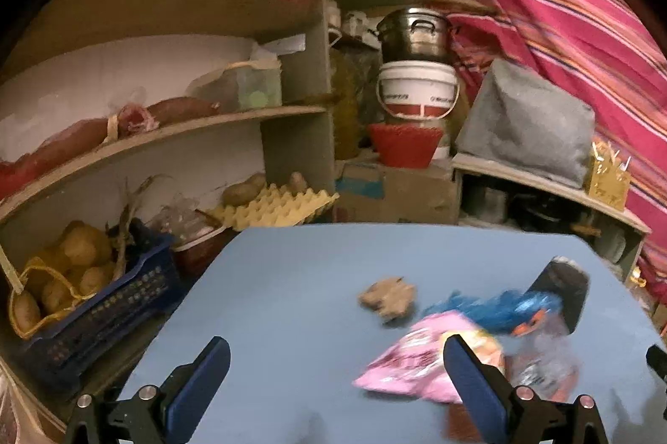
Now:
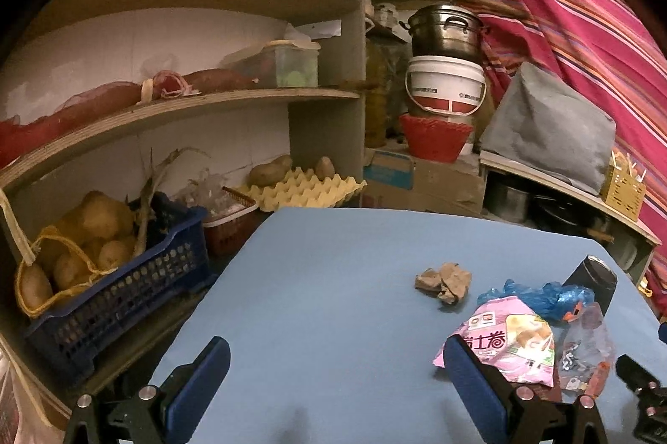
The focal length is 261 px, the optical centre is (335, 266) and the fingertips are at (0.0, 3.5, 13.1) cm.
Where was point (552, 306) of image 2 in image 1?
[509, 316]
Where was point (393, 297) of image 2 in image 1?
[336, 315]
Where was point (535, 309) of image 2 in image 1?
[484, 321]
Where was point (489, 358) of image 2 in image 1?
[418, 378]
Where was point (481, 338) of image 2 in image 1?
[411, 357]
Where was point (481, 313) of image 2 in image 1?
[416, 330]
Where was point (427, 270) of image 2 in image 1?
[372, 285]
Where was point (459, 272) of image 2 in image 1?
[399, 287]
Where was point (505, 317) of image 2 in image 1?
[440, 334]
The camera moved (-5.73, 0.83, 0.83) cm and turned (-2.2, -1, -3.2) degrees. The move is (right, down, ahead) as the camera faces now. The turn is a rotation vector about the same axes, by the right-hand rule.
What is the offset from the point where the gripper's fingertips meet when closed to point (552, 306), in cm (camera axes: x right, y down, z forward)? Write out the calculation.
Same point in image 1: (509, 316)
Lens distortion: too large to triangulate
Depth ~ 19.9 cm
Right of the camera ~ 22.7 cm
Down from the camera ~ 4.2 cm
From the fingertips = (right, down, depth) - fingertips = (22.7, 4.2, 19.9) - (0.0, 3.5, 13.1) = (22.7, 0.7, 6.8) cm
Is that point where the fingertips would close? no
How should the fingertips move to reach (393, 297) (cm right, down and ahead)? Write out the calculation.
Same point in image 1: (336, 315)
Lens distortion: small
Corrected for the turn = (336, 315) rotated by (2.2, 1, 3.2) degrees = (338, 305)
Parallax in x = 338 - 393 = -55 px
Pixels from centre = 338 - 335 = 3 px
Depth = (focal length * move right - pixels from centre * move ahead) / parallax = (261 * (-5.73) - 3 * 0.83) / (-55) = (-1495.53 - 2.49) / (-55) = -1498.02 / (-55) = 27.2 cm
Right of the camera ~ 6.2 cm
Down from the camera ~ 3.4 cm
From the fingertips = (right, down, depth) - fingertips = (6.2, 3.4, 27.2) - (0.0, 3.5, 13.1) = (6.2, -0.1, 14.1) cm
Is that point where the fingertips would close? no
